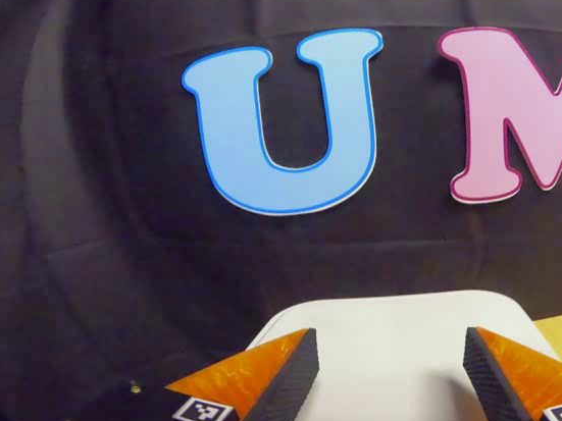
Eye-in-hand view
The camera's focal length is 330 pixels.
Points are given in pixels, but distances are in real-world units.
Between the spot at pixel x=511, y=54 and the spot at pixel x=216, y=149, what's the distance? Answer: 50.1 cm
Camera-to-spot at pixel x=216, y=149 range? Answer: 53.6 cm
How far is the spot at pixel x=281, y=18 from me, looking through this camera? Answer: 44.8 cm
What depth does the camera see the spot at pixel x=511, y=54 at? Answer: 34.1 cm
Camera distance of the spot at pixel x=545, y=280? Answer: 43.3 cm
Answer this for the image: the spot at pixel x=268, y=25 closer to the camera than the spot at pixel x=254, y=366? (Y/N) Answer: N
